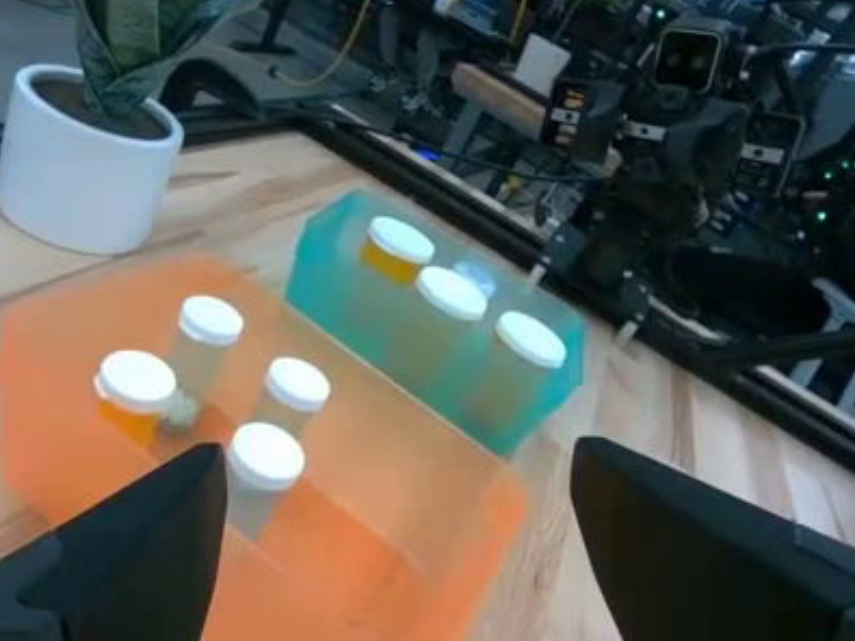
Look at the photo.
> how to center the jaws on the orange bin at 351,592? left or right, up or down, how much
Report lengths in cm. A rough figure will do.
left: 0; down: 14
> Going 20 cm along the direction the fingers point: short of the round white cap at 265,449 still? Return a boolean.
False
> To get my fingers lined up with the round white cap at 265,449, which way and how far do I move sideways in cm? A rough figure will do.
left: 3
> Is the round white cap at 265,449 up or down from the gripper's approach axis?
down
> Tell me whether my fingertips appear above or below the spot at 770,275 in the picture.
Below
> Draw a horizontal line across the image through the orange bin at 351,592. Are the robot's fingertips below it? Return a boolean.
False
